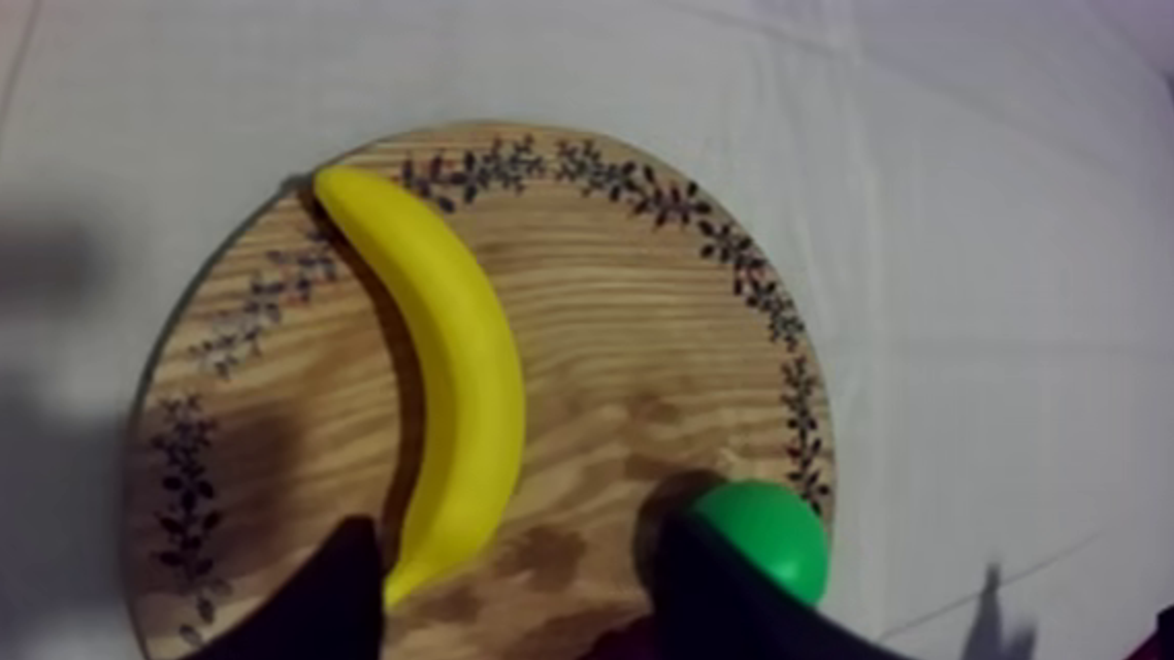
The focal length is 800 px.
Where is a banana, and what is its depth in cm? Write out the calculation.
Position in the image: (411, 248)
Edge pixels: (402, 190), (466, 560)
Size in the image = sqrt((466 - 402)^2 + (560 - 190)^2) = 375 px
Real size: about 13.2 cm
Depth = focal length * real size / size in the image = 800 * 13.2 / 375 = 28.2 cm
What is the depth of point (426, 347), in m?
0.274
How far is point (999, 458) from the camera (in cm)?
47.7
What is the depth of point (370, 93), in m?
0.296
